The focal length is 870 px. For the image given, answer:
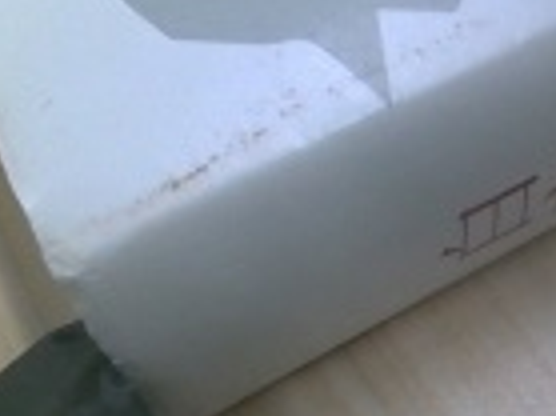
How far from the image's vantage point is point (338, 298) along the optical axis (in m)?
0.10

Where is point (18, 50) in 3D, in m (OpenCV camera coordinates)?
(-0.023, -0.014, 0.086)

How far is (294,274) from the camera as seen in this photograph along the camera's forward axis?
0.08m

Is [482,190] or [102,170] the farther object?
[482,190]

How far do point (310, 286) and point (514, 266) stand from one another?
37mm

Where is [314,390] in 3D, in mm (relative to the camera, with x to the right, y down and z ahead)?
(5, 22, 106)

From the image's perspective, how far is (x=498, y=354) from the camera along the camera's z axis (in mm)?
104

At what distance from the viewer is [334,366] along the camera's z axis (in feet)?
0.35

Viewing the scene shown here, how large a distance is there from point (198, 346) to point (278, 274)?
10 millimetres

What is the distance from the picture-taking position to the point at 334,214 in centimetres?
7.8

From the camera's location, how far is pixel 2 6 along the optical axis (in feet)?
0.29

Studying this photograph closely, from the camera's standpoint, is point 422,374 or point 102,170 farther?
point 422,374

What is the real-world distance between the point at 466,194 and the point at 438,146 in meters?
0.02

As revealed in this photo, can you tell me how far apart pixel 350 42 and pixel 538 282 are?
47 millimetres

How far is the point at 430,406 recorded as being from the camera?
10.2cm

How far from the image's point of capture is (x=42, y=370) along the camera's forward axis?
80mm

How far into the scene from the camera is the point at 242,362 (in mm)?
88

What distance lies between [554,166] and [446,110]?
0.03 m

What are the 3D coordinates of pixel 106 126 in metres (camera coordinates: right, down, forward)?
(-0.014, -0.007, 0.079)
